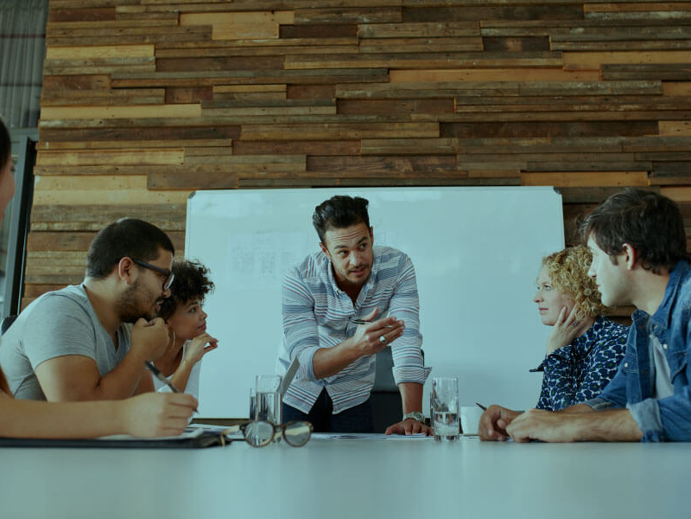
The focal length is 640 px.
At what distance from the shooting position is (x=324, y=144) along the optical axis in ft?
12.8

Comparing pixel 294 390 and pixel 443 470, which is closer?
pixel 443 470

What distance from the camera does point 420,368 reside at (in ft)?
7.57

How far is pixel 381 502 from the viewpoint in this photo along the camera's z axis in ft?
1.83

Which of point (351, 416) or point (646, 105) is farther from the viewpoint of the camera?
point (646, 105)

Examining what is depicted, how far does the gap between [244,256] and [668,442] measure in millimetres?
2726

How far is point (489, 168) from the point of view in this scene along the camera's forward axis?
149 inches

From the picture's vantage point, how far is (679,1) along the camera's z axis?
12.9 feet

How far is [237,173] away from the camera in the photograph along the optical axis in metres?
3.88

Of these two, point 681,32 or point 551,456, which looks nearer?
point 551,456

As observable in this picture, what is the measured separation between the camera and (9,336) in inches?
66.5

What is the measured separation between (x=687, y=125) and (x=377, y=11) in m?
2.01

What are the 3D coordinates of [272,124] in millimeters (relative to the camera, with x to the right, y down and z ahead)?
(-448, -825, 3928)

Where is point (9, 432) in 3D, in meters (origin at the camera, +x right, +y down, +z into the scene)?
(-0.50, 0.26, 0.96)

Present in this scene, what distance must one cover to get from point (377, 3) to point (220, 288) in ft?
6.65

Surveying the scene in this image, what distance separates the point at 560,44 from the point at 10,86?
11.8 ft

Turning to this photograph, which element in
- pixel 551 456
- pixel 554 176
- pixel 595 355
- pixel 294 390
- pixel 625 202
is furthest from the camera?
pixel 554 176

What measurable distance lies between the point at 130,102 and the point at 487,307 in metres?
2.54

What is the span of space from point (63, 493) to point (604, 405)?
4.81 feet

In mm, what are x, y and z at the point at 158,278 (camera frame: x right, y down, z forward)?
(-561, 58, 1923)

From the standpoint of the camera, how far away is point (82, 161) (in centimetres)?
401

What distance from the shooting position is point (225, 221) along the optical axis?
3729 mm

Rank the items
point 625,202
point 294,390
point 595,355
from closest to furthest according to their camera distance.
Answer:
point 625,202
point 595,355
point 294,390
